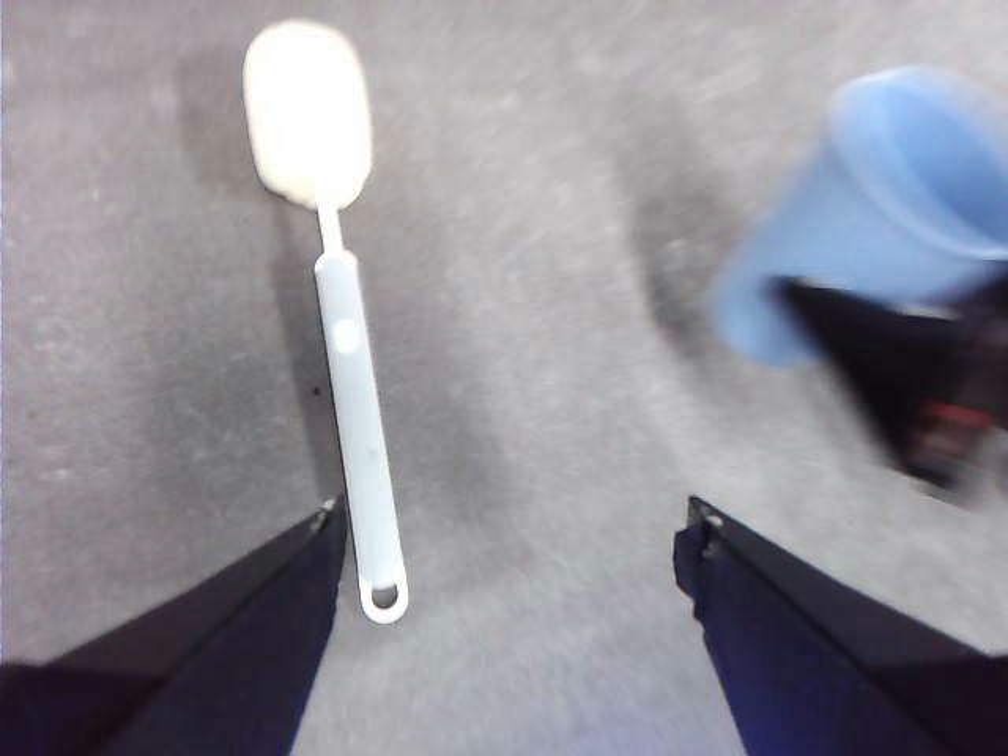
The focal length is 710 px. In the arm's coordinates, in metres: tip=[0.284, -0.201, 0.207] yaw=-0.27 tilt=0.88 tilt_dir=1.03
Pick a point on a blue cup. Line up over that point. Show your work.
Blue cup: pixel (890, 216)
Spot straight below the gripper: (369, 669)
Gap right in the image ≈ 0.146 m
Gap up in the image ≈ 0.133 m
Image right, in the arm's axes = (cos(yaw), sin(yaw)) = (cos(-0.27), sin(-0.27)) = (0.964, -0.267)
Image up, in the arm's axes = (-sin(yaw), cos(yaw)) = (0.267, 0.964)
Move = gap right × image right + gap up × image up = 0.146 × (0.964, -0.267) + 0.133 × (0.267, 0.964) = (0.176, 0.089) m
Goal = tip + move = (0.284, -0.201) + (0.176, 0.089) = (0.460, -0.112) m
Distance to move = √(0.176² + 0.089²) = 0.197 m
Lined up before the move (within 0.02 m)? 0.197 ≥ 0.02, so no
